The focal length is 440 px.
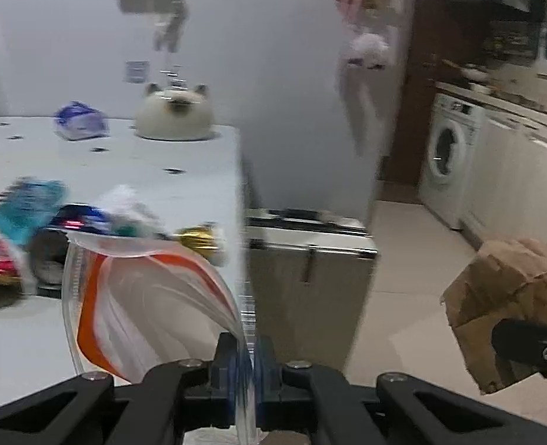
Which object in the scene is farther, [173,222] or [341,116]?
[341,116]

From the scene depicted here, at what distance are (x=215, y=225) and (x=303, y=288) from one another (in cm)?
54.9

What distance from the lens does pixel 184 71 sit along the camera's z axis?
105.5 cm

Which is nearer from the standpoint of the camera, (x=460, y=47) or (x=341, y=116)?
(x=341, y=116)

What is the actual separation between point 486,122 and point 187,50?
2.01 meters

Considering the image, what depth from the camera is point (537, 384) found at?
1.41m

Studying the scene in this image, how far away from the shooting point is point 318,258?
1023 millimetres

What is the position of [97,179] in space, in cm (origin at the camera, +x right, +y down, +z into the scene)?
(-27.9, -7.1, 66.0)

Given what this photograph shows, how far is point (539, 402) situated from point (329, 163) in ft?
3.86

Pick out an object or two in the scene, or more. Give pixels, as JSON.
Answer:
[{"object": "clear plastic bag", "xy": [142, 301]}, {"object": "crumpled brown paper bag", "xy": [513, 289]}]

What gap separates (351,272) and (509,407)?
0.87 m

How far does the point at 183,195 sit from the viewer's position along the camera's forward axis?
628 millimetres

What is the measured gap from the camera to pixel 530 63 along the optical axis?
2.54 metres

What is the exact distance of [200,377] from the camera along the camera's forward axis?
0.333 feet

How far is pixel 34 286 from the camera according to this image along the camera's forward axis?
14.42 inches

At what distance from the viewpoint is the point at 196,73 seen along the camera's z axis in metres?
1.06

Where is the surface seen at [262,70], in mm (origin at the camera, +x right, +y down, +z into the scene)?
(-24, -385, 1069)

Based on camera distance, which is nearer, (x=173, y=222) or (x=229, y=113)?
(x=173, y=222)
